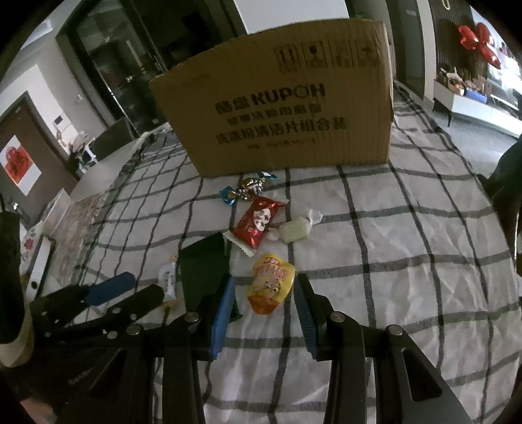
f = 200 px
The way the box at pixel 277,111 must go, vertically in the frame, to land at the yellow packet at pixel 270,283 is down.
The vertical direction in the picture that takes the box at pixel 277,111 to the pale green candy is down.
Seen from the camera, the offset of the yellow packet at pixel 270,283 from the red packet at pixel 258,222 is 0.009m to the right, 0.043m down and 0.035m back.
